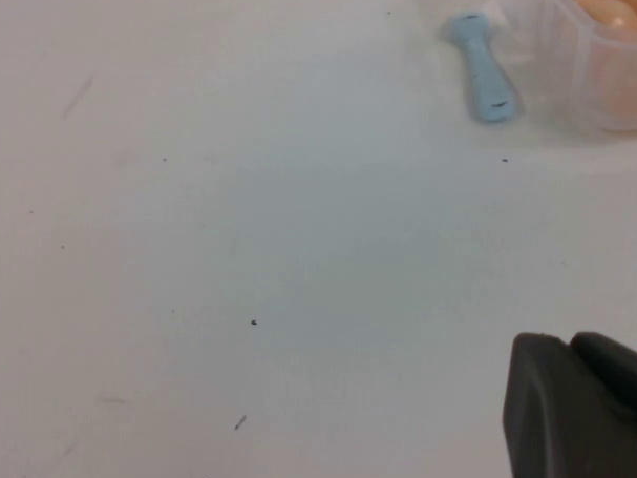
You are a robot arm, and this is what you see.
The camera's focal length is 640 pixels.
* **the point at <523, 74> depth (from camera):** 389 millimeters
* **depth to the point at <119, 461>:** 261 millimeters
* **camera depth of the point at <57, 349>:** 307 millimeters
* **the point at <234, 379> depth estimate:** 279 millimeters
